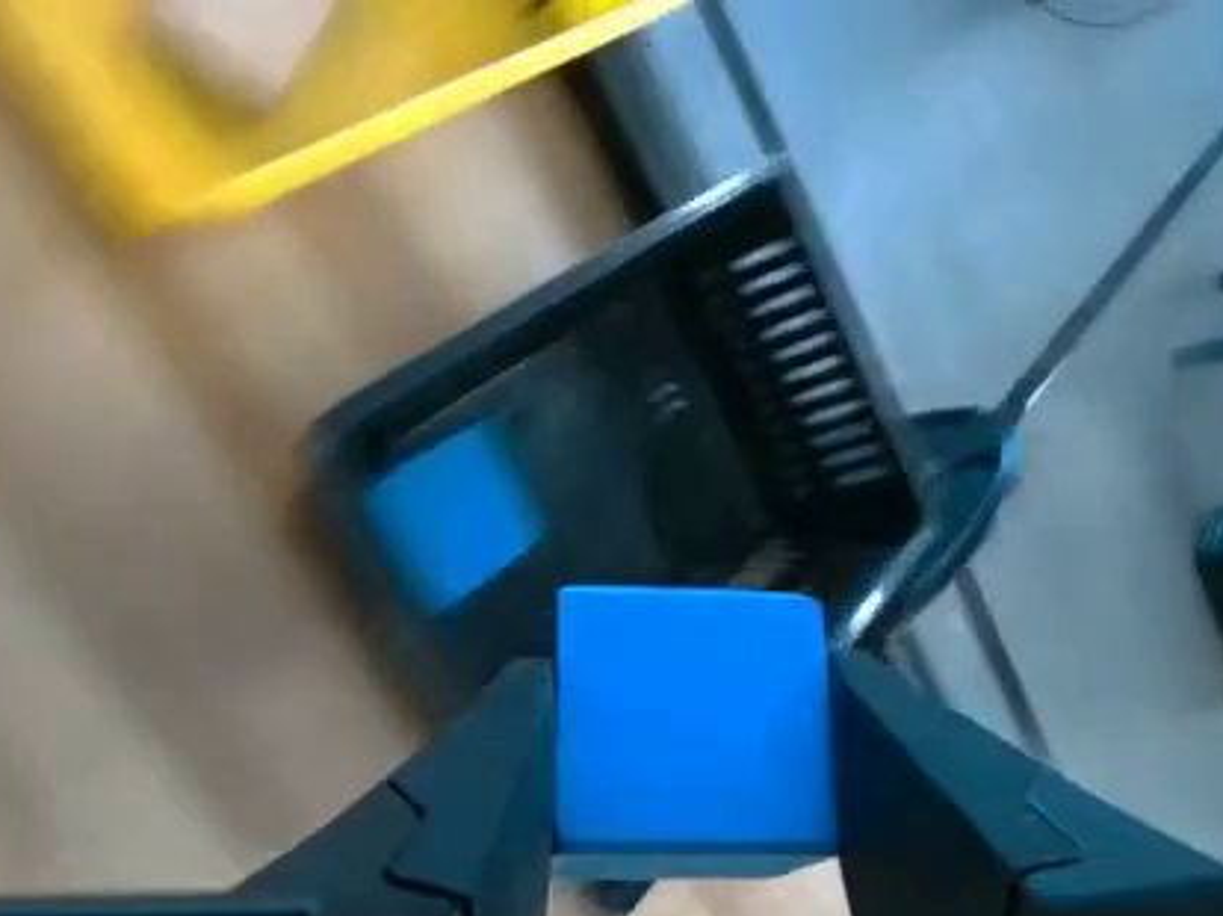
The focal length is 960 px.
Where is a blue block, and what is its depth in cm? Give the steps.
Position in the image: (689, 663)
Edges: (559, 722), (828, 722)
Size in pixels = 828 − 559 = 269 px
True size ≈ 2.7 cm
Distance = focal length × true size ÷ size in pixels = 960 × 2.7 ÷ 269 = 9.6 cm
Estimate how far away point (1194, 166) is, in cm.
301.0
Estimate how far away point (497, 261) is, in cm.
25.4
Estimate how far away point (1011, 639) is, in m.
2.09
